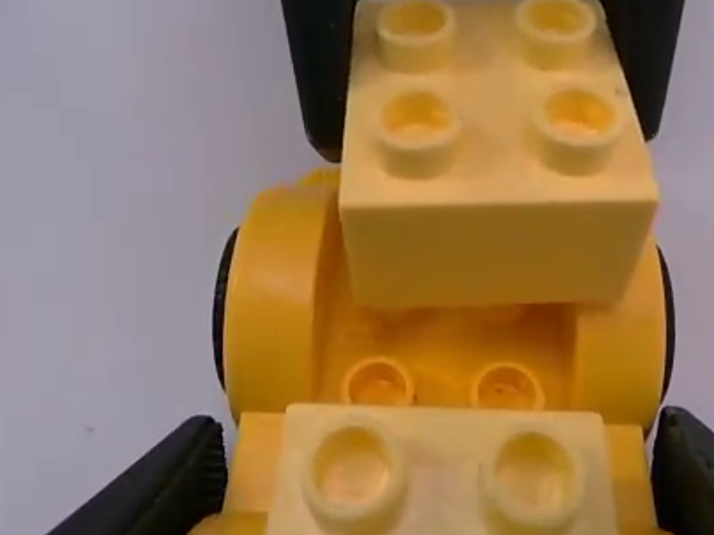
Query: Need depth of the yellow block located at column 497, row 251 from the camera. Roughly is fine. Tell me briefly.
Result: Close to 7 centimetres.
Query: What planar move lines the claw up with the yellow block, no forward motion? Roughly is fine. Tell me briefly.
Result: 1 centimetre right and 4 centimetres up.
